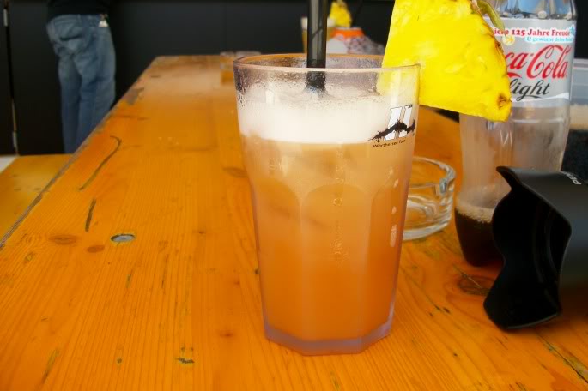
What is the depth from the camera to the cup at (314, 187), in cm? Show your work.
Edges: (328, 56), (328, 352)
Real span across the view ≈ 14.3 cm
Apparent span = 352 - 56 = 296 px
Focal length ≈ 670 px
Depth = focal length · real span / apparent span = 670 · 14.3 / 296 = 32.4 cm
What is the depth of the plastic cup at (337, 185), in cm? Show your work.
Edges: (328, 55), (328, 353)
Real span across the view ≈ 14.4 cm
Apparent span = 353 - 55 = 298 px
Depth = focal length · real span / apparent span = 670 · 14.4 / 298 = 32.4 cm
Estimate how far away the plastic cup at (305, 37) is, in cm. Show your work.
Edges: (306, 17), (306, 52)
Real span across the view ≈ 8.8 cm
Apparent span = 52 - 17 = 35 px
Depth = focal length · real span / apparent span = 670 · 8.8 / 35 = 168.5 cm
